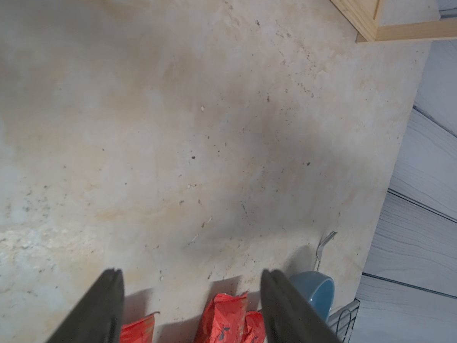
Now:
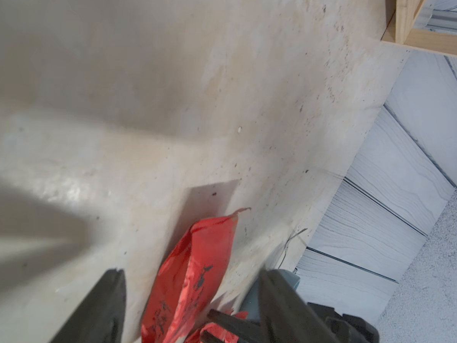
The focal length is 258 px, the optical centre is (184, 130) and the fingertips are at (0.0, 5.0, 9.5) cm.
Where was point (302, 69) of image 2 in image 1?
[253, 66]
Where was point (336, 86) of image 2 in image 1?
[309, 83]
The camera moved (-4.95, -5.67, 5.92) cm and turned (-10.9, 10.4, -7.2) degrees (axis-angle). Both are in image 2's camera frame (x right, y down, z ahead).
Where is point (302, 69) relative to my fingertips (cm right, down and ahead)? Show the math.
In image 1: (253, 66)
Lens distortion: small
With the camera's turn undone = (253, 66) rotated by (10.9, -10.4, 7.2) degrees = (218, 21)
Shift in x = 218 - 302 = -84 px
Pixels from centre = 218 - 184 = 34 px
Depth = (focal length × move right - pixels from centre × move ahead) / shift = (258 × (-4.95) - 34 × 5.92) / (-84) = (-1277.1 - 201.28) / (-84) = -1478.38 / (-84) = 17.6 cm
Right of the camera ≈ 8.0 cm
Down from the camera ≈ -4.0 cm
Offset = (right, down, depth) - fingertips = (8.0, -4.0, 17.6) - (0.0, 5.0, 9.5) = (8.0, -9.0, 8.1) cm
Is that point where the fingertips would close? no
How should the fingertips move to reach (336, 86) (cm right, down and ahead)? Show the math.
In image 1: (309, 83)
Lens distortion: small
With the camera's turn undone = (309, 83) rotated by (10.9, -10.4, 7.2) degrees = (267, 48)
Shift in x = 267 - 336 = -69 px
Pixels from centre = 267 - 184 = 83 px
Depth = (focal length × move right - pixels from centre × move ahead) / shift = (258 × (-4.95) - 83 × 5.92) / (-69) = (-1277.1 - 491.36) / (-69) = -1768.46 / (-69) = 25.6 cm
Right of the camera ≈ 15.0 cm
Down from the camera ≈ -4.1 cm
Offset = (right, down, depth) - fingertips = (15.0, -4.1, 25.6) - (0.0, 5.0, 9.5) = (15.0, -9.1, 16.1) cm
Is that point where the fingertips would close? no
